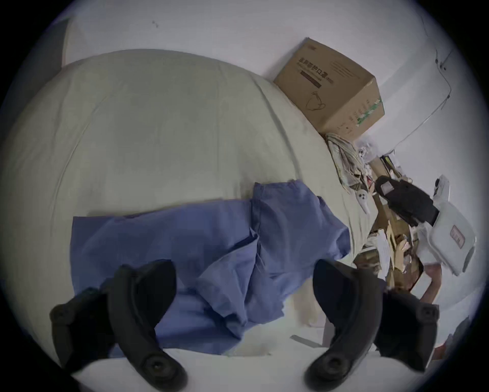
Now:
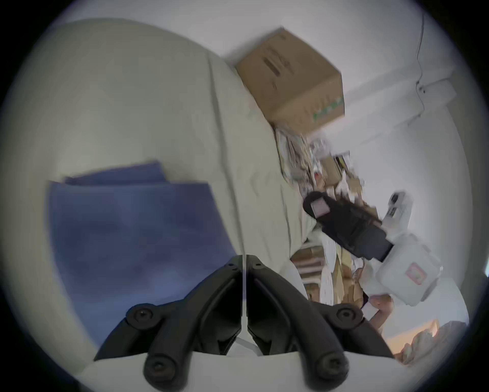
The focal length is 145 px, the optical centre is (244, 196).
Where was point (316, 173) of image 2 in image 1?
[368, 177]
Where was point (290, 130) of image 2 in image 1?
[340, 139]
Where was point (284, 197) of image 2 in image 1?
[346, 204]
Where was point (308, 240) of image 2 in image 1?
[365, 246]
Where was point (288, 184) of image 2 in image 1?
[347, 192]
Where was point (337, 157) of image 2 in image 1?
[383, 157]
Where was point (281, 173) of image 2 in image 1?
[339, 182]
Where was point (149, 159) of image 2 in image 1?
[249, 181]
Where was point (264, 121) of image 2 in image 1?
[317, 134]
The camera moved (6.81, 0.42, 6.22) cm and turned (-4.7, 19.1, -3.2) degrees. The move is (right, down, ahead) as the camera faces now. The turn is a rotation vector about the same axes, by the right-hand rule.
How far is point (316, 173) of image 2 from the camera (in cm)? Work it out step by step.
Match in image 1: (368, 177)
Lens distortion: too large to triangulate
Depth ≈ 108.7 cm
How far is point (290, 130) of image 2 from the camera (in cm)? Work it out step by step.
Match in image 1: (340, 139)
Lens distortion: too large to triangulate
Depth ≈ 69.9 cm
